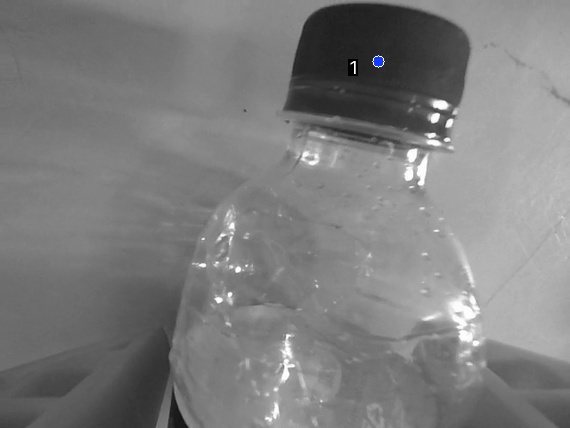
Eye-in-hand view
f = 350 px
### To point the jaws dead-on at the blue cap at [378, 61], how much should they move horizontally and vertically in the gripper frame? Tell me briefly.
About 1.3 centimeters right and 7.0 centimeters up.

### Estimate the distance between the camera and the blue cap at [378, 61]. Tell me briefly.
Estimated at 5.6 centimeters.

